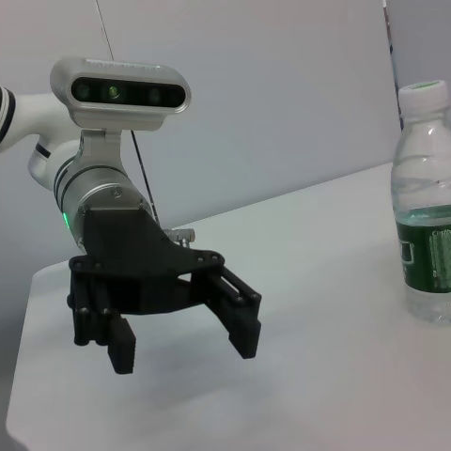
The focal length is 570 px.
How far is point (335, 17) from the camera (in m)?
0.800
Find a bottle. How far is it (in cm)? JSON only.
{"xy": [428, 174], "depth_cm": 39.4}
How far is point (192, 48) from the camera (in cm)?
77.8
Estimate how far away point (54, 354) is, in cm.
55.3
